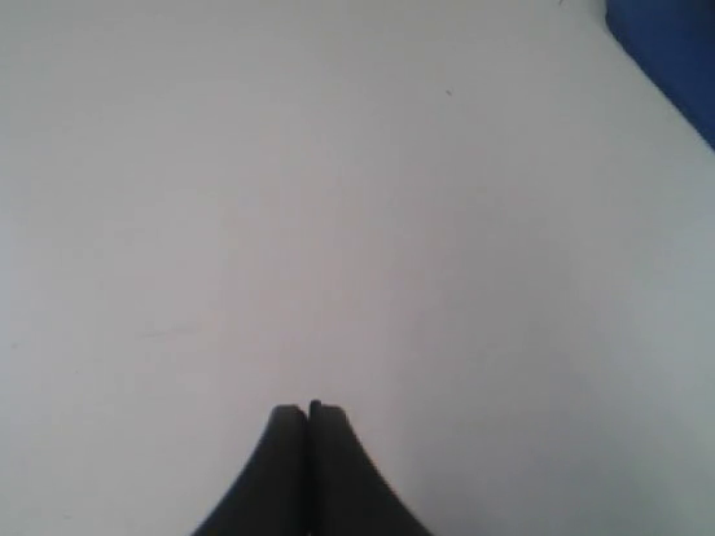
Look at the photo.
Operator: Gripper needs to face the blue towel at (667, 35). What's the shift across and up/down (cm)?
Robot: 22.6 cm to the right, then 7.5 cm up
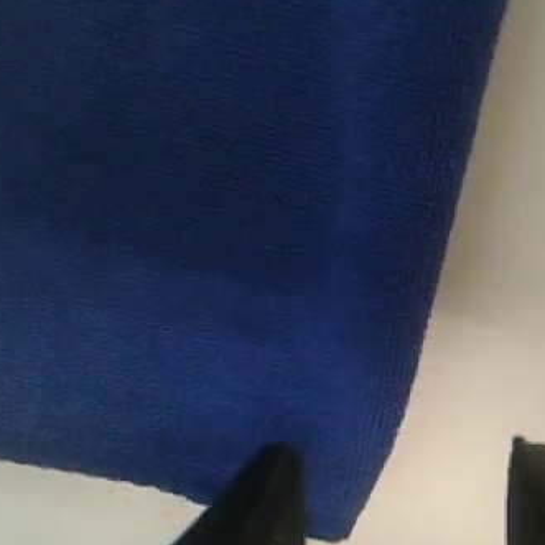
Operator: Gripper needs to face the blue towel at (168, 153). What's the shift across and up/down (cm)?
Robot: 4.4 cm to the left, then 4.1 cm up
